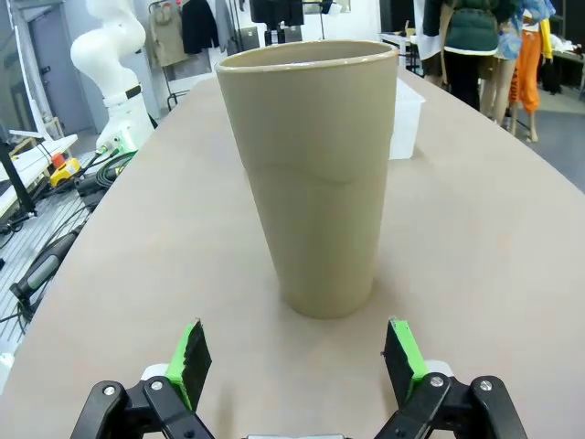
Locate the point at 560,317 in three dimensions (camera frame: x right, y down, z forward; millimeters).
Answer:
(194, 63, 178)

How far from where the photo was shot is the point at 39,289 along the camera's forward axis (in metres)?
0.455

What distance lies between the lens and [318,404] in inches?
6.61

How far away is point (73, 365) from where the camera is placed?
196 millimetres

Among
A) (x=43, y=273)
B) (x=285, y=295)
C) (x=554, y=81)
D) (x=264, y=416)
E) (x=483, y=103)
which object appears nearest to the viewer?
(x=264, y=416)

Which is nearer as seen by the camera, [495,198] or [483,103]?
[495,198]

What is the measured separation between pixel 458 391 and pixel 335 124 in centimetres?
10.6

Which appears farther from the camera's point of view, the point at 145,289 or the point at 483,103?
the point at 483,103

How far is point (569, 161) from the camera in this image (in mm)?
2025

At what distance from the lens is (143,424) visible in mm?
88

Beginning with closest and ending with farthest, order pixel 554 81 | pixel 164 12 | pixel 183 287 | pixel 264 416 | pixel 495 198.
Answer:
pixel 264 416 → pixel 183 287 → pixel 495 198 → pixel 164 12 → pixel 554 81

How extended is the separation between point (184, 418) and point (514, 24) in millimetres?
2409

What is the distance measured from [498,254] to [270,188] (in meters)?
0.202

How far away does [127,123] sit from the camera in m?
0.800

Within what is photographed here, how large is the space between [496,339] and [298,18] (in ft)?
1.691

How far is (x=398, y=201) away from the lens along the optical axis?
1.015 feet

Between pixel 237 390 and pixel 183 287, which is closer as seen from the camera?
pixel 237 390

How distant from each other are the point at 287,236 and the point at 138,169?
370 mm

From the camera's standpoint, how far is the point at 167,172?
0.425 m

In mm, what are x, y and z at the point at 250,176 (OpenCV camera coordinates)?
(-21, -27, 162)

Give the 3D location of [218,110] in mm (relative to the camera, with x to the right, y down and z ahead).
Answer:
(-154, -245, 629)

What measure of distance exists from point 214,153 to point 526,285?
1.345 ft

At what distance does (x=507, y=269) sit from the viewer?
22.4cm
